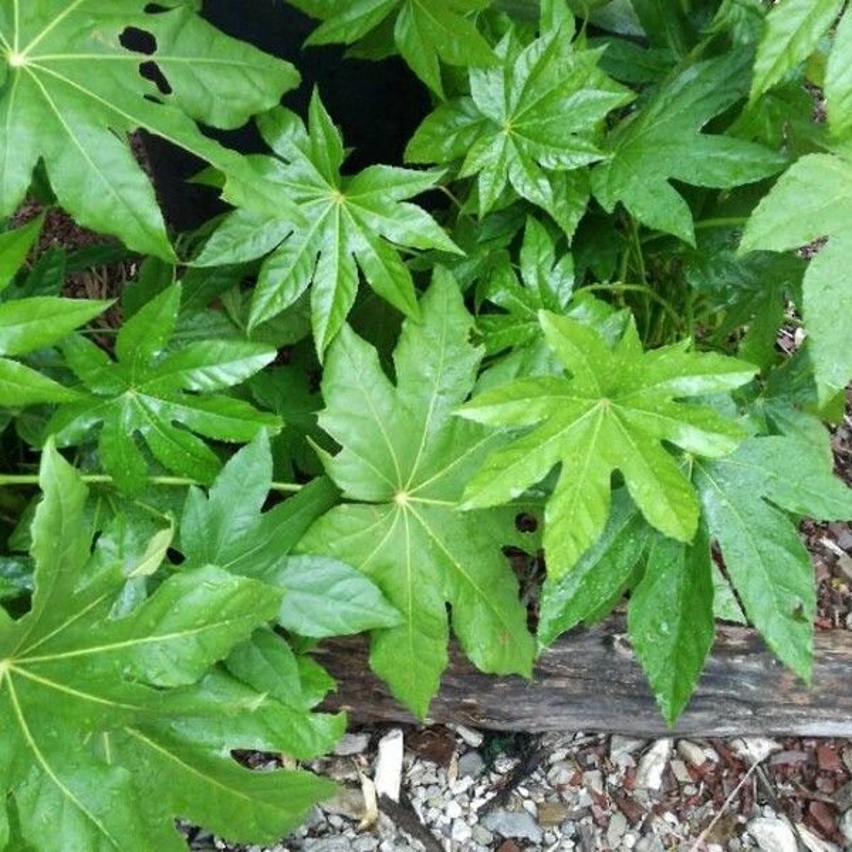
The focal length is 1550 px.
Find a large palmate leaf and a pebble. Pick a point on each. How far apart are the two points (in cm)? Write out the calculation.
Large palmate leaf: at (419, 501), depth: about 89.4 cm
Pebble: at (513, 825), depth: about 107.3 cm
Difference in the image plane: about 24.2 cm
Depth difference = 107.3 - 89.4 = 17.9 cm
Total distance = sqrt(difference in the image plane^2 + depth difference^2) = sqrt(24.2^2 + 17.9^2) = 30.1 cm
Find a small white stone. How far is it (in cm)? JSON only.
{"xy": [389, 764], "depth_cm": 108.5}
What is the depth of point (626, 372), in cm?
82.5
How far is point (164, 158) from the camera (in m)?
1.118
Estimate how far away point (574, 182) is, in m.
0.934
